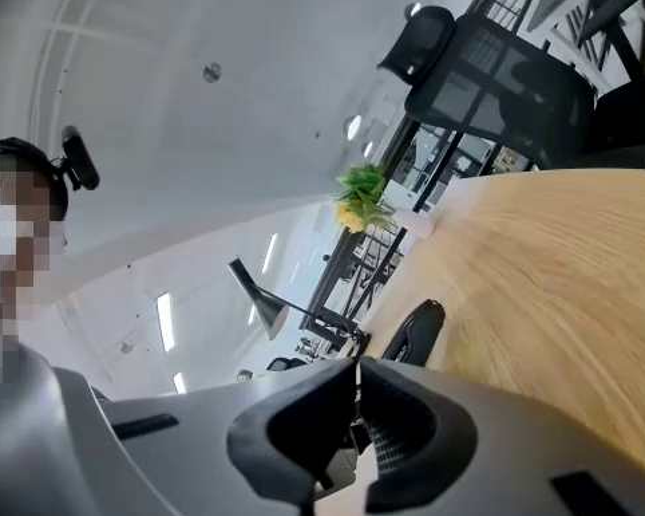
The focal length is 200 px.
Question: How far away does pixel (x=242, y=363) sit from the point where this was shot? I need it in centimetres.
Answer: Approx. 597cm

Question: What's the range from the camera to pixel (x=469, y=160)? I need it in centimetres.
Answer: Approx. 486cm

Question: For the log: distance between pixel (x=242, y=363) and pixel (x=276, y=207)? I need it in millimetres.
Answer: Approx. 5537mm

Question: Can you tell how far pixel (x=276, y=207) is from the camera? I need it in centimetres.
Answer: Approx. 265cm

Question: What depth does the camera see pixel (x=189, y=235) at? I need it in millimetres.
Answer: Approx. 1507mm

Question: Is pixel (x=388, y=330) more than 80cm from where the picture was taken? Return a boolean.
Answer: False

